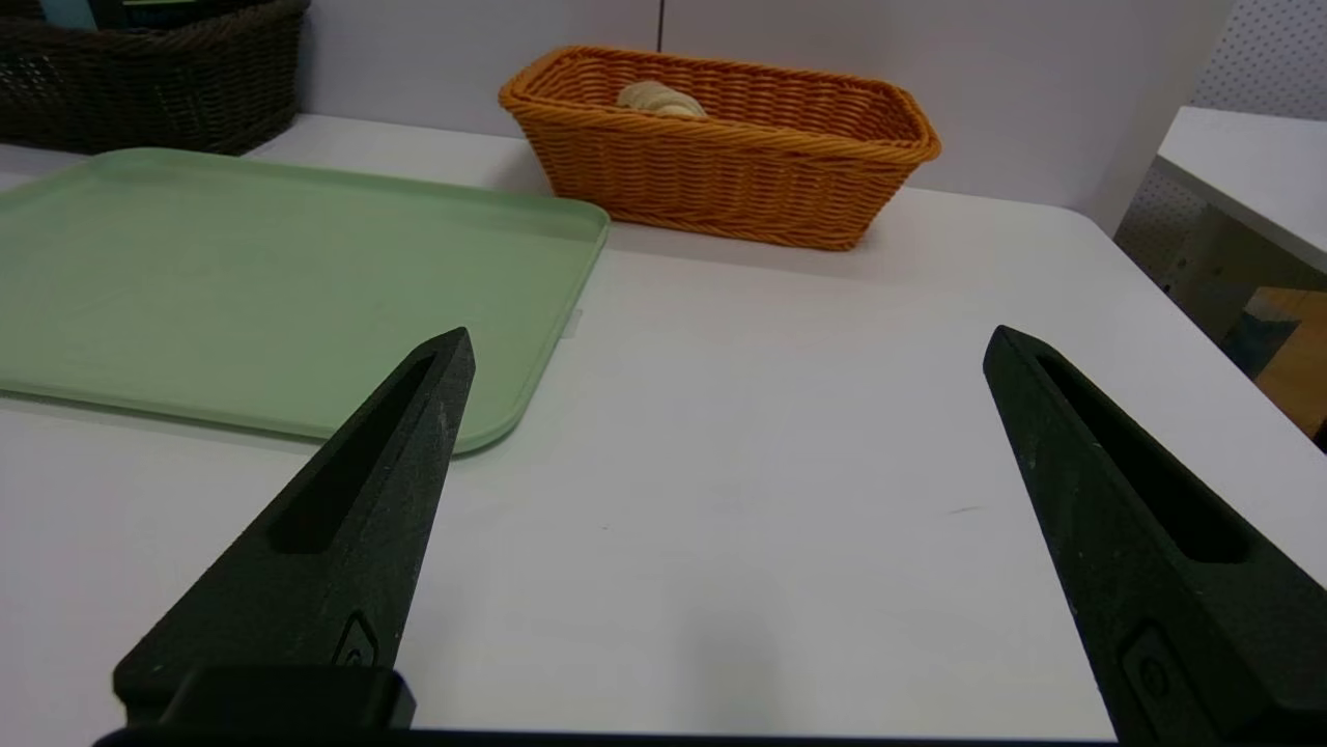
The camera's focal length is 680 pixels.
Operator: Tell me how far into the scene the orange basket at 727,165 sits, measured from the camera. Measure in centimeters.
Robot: It's 44.1 cm away.
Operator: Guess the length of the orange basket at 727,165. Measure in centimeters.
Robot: Around 26.1 cm long.
